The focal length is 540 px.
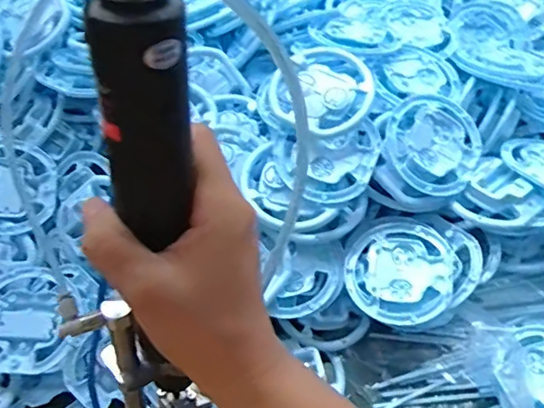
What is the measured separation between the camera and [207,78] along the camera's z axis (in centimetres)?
59.8

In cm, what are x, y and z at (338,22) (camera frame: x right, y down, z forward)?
(7.7, -21.0, 62.9)

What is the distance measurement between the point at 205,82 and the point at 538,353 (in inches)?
17.29

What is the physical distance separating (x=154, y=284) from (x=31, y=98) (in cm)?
45.7

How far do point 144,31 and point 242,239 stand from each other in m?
0.098

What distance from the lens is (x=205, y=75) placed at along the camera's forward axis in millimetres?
598

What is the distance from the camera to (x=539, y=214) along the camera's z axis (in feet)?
1.736

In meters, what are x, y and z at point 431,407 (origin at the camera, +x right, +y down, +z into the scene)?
(0.154, 0.196, 0.522)

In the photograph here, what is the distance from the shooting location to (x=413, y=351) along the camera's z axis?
555mm

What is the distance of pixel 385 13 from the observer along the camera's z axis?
2.183ft

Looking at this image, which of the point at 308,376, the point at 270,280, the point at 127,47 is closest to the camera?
the point at 127,47

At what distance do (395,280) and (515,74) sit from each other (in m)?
0.260

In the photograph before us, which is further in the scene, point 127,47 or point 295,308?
point 295,308

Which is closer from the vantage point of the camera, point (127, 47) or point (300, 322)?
point (127, 47)

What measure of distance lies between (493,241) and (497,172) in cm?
7.1

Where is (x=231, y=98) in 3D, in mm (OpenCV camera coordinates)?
(-44, -116, 596)

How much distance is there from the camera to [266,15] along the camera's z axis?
0.616 meters

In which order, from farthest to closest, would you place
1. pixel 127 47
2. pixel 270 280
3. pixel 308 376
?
pixel 270 280, pixel 308 376, pixel 127 47

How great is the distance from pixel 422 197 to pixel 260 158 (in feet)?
0.557

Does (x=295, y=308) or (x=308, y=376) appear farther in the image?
(x=295, y=308)

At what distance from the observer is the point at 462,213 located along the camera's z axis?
21.43 inches

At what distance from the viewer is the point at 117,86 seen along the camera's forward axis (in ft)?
0.625

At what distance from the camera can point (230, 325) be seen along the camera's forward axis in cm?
24.2
